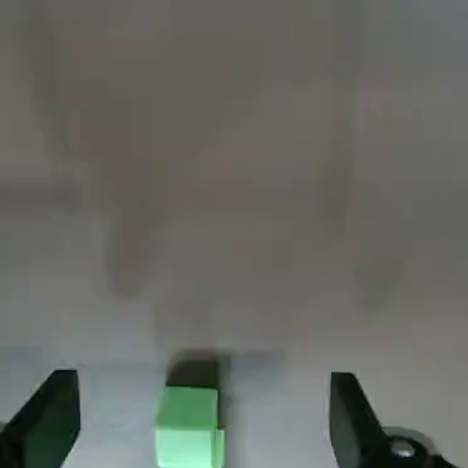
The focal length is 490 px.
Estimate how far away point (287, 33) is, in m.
0.130
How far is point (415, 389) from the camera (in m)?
0.170
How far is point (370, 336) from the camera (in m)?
0.166
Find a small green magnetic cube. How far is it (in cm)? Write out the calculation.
Position in the image: (187, 446)
Opposite edges: (156, 428), (216, 428)
Apparent size = 216 - 156 = 60 px
True size ~ 2.0 cm
Distance from the camera = focal length * true size / apparent size = 490 * 2.0 / 60 = 16.3 cm
